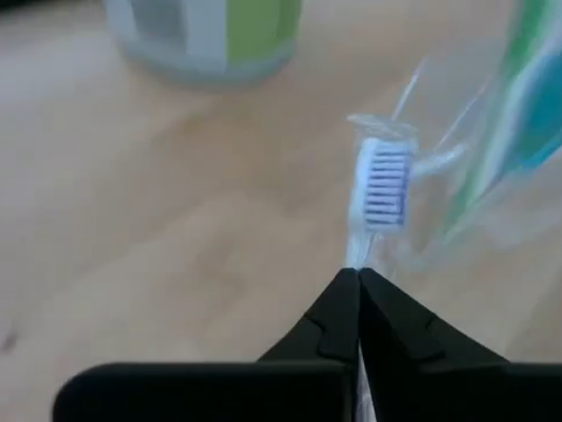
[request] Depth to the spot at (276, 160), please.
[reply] 19.6 cm.
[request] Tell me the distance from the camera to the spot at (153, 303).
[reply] 15.5 cm.
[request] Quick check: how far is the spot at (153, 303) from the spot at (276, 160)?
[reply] 8.9 cm.
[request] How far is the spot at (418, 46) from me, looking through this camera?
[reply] 25.8 cm.
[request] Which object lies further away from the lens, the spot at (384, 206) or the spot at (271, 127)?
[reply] The spot at (271, 127).
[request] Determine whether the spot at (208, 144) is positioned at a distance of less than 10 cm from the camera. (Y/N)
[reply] N.
